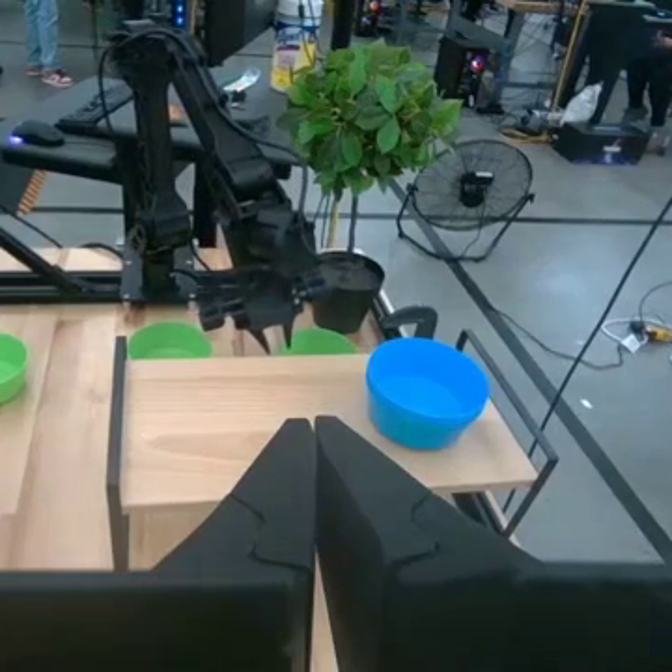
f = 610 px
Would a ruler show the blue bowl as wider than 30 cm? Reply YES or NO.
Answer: NO
